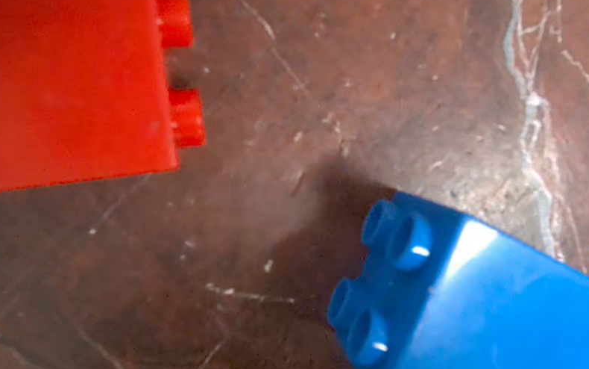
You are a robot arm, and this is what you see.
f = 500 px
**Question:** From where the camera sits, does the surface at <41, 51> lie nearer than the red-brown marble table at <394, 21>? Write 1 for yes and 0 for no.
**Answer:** 1

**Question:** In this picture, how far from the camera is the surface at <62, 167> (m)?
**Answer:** 0.081 metres.

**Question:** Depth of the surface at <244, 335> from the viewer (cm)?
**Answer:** 10.4 centimetres.

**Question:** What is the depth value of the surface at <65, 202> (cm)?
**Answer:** 9.7 centimetres.

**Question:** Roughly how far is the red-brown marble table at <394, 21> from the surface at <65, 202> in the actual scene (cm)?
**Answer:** 7.2 centimetres.

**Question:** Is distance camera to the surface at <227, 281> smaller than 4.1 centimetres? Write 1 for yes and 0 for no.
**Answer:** 0

